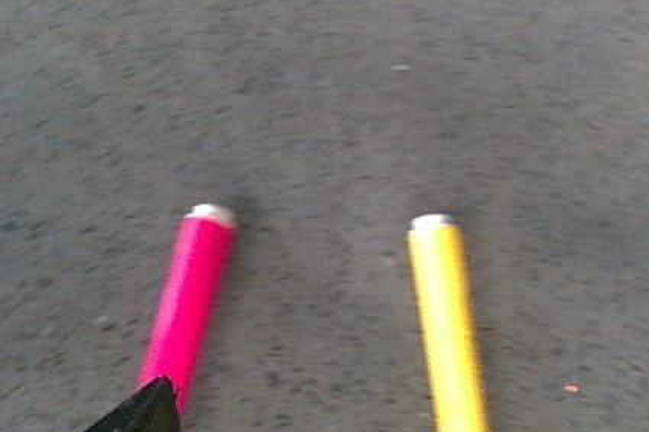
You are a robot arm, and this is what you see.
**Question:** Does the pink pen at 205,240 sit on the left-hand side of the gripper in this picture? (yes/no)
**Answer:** Yes.

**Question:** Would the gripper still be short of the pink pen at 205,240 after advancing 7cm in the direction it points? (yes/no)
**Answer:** Yes.

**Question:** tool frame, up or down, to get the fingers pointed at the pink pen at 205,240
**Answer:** Down.

